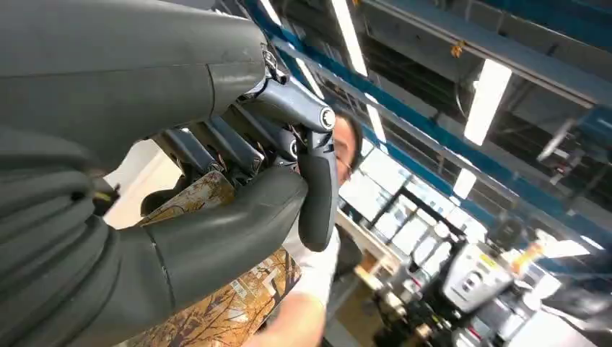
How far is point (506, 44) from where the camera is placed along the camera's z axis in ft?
7.543

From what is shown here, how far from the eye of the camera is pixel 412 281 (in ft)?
6.181

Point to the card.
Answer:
(216,310)

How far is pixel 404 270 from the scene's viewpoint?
1.894 m
